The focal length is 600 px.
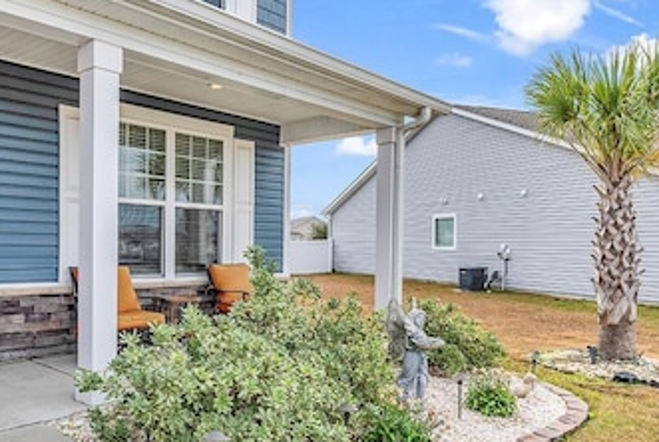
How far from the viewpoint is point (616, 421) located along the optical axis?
15.9 ft

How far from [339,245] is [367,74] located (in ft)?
51.6

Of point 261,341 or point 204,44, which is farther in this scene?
point 204,44

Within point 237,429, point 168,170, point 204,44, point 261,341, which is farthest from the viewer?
point 168,170

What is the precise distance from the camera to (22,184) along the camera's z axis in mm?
5164

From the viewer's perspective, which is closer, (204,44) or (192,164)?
(204,44)

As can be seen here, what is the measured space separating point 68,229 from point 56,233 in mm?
118

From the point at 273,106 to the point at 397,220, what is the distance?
1.95 meters

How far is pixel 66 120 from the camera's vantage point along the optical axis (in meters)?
5.52

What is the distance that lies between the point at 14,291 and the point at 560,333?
8.00 meters

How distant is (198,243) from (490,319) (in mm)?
6443

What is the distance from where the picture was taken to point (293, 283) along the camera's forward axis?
449 centimetres

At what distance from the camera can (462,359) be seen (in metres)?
5.45

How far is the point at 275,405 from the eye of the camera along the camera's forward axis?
9.58 ft

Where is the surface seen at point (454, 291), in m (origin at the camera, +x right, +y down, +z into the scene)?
(3.15, 1.90, 16.24)

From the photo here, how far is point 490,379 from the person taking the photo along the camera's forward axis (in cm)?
512

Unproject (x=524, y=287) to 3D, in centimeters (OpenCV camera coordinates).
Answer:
(478, 175, 1598)

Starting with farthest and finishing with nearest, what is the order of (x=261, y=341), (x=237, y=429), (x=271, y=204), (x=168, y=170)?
1. (x=271, y=204)
2. (x=168, y=170)
3. (x=261, y=341)
4. (x=237, y=429)

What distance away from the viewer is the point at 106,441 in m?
3.26

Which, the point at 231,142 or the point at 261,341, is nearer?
the point at 261,341

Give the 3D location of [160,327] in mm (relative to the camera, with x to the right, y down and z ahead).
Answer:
(-1004, 627, 3380)

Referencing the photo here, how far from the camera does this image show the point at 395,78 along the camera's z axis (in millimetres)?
6722

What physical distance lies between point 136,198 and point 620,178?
5224 millimetres
